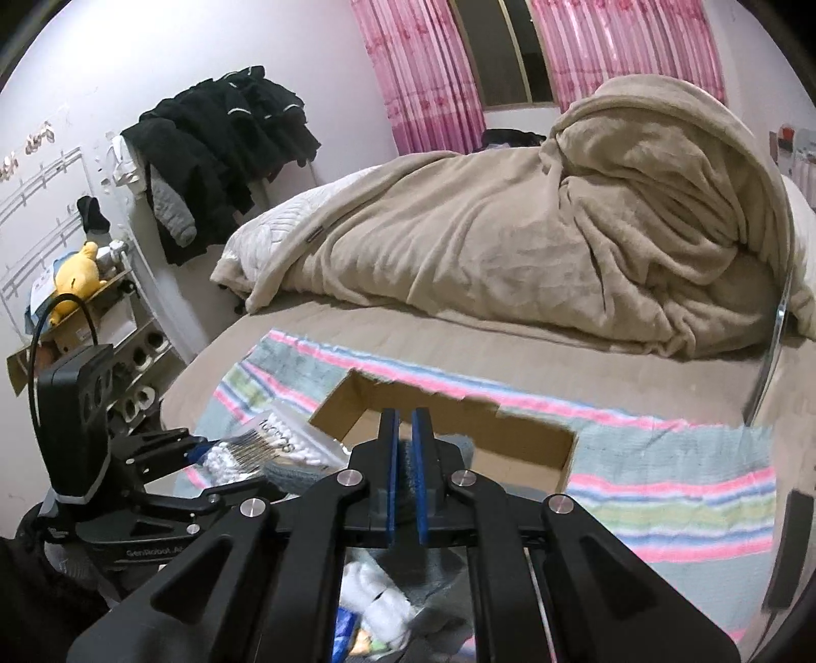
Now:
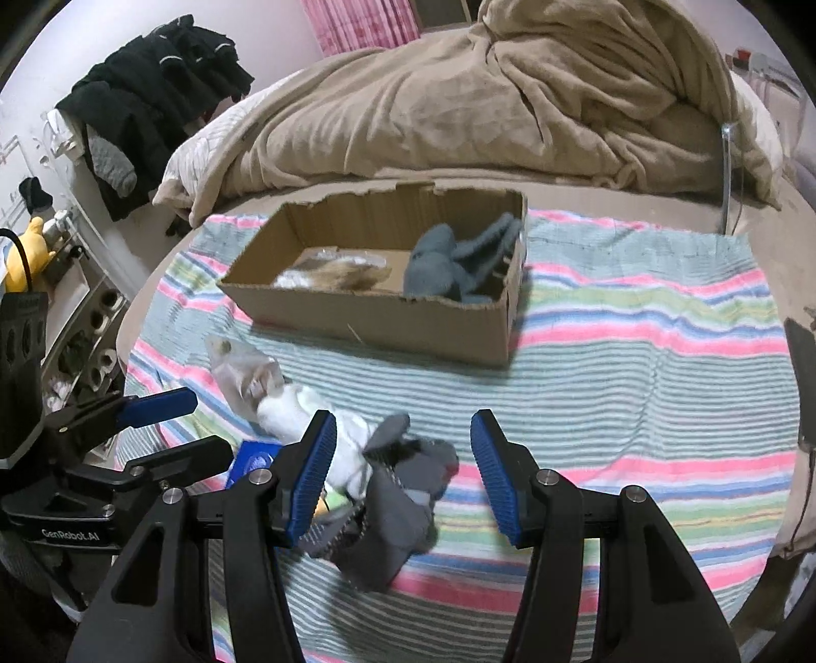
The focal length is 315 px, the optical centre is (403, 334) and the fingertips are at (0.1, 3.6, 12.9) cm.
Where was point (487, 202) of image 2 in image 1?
[542, 432]
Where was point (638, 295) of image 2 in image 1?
[651, 512]
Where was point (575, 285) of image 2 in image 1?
[600, 499]
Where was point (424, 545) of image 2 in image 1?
out of view
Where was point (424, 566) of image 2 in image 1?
out of view
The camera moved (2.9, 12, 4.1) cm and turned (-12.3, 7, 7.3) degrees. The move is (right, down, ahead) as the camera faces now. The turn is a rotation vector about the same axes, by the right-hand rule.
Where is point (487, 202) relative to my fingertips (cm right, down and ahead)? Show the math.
Same point in image 1: (542, 432)
Lens distortion: too large to triangulate
Estimated depth ≈ 22.8 cm
Right of the camera ≈ 6.7 cm
Down from the camera ≈ -10.4 cm
Offset = (right, down, depth) − fingertips = (6.7, -10.4, 22.8) − (0.1, 3.6, 12.9) = (6.6, -14.0, 9.9) cm
Between the fingers? no
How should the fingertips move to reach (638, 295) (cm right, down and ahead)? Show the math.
Same point in image 1: (651, 512)
Lens distortion: too large to triangulate
Estimated depth ≈ 19.7 cm
Right of the camera ≈ 18.7 cm
Down from the camera ≈ -3.1 cm
Offset = (right, down, depth) − fingertips = (18.7, -3.1, 19.7) − (0.1, 3.6, 12.9) = (18.6, -6.7, 6.8) cm
Between the fingers? no
